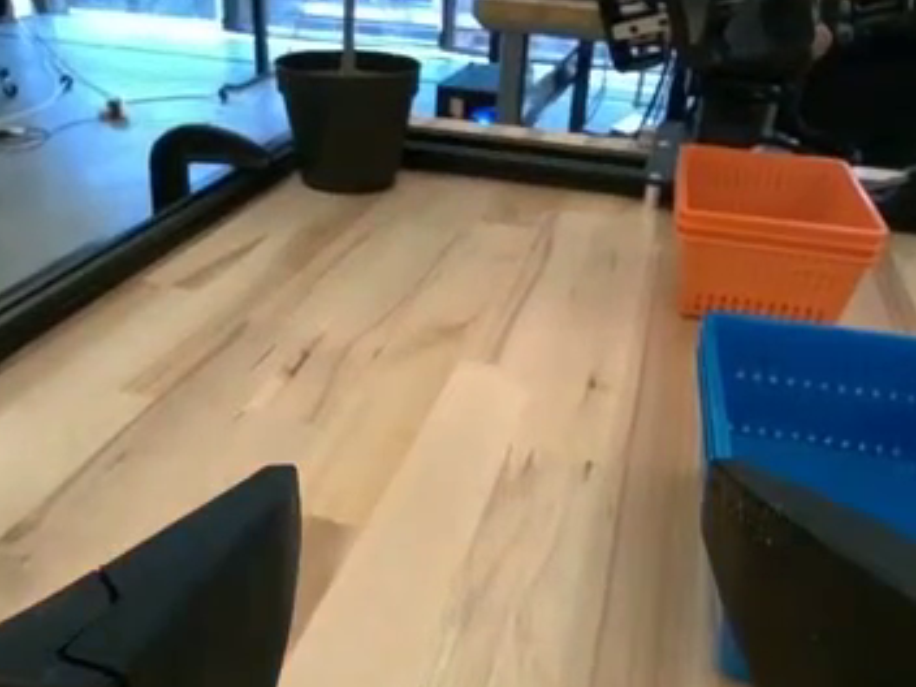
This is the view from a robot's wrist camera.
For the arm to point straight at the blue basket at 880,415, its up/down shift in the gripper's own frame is 9.3 centimetres down.
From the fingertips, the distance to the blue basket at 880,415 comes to 31.5 centimetres.
